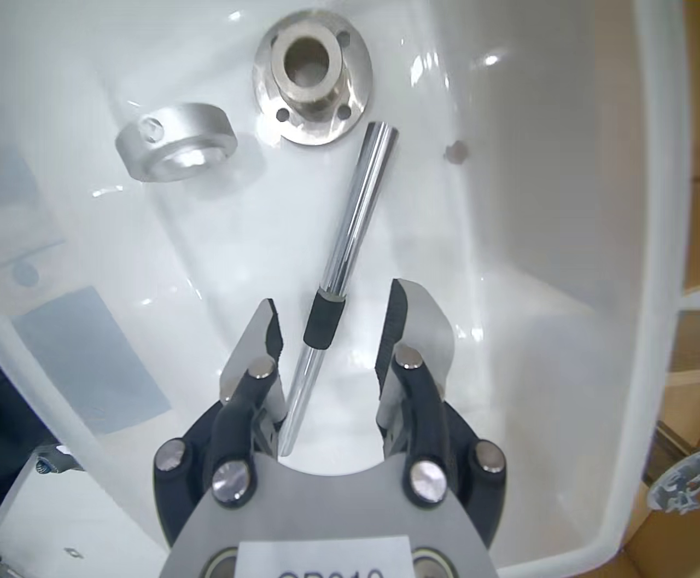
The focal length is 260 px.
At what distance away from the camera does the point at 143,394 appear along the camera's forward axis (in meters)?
0.205

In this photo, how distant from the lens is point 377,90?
136 mm

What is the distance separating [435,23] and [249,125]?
0.111 m

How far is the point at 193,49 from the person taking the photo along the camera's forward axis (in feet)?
0.425

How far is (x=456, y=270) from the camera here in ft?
0.544

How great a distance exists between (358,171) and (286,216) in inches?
1.97

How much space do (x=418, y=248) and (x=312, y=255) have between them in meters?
0.066

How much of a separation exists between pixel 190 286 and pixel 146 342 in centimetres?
6.0

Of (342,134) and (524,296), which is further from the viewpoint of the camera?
(524,296)

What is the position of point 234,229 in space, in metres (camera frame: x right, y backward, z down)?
(-0.068, -0.163, -0.033)

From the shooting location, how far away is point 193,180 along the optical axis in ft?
0.501

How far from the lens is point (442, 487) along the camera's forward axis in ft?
0.174

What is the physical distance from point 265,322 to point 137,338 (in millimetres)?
146

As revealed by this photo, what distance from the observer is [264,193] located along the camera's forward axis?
0.155m

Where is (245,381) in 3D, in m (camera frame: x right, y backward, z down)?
(-0.031, -0.082, 0.031)

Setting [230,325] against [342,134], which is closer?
[342,134]

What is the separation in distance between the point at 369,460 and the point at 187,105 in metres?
0.267

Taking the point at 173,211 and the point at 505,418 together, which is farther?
the point at 505,418

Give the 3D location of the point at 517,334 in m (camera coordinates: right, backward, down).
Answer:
(0.114, -0.170, 0.034)

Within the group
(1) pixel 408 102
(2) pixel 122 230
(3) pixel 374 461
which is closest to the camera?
(1) pixel 408 102

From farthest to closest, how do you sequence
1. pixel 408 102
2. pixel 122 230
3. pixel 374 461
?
1. pixel 374 461
2. pixel 122 230
3. pixel 408 102

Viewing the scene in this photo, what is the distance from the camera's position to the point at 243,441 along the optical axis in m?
0.064

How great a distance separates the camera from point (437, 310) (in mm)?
102
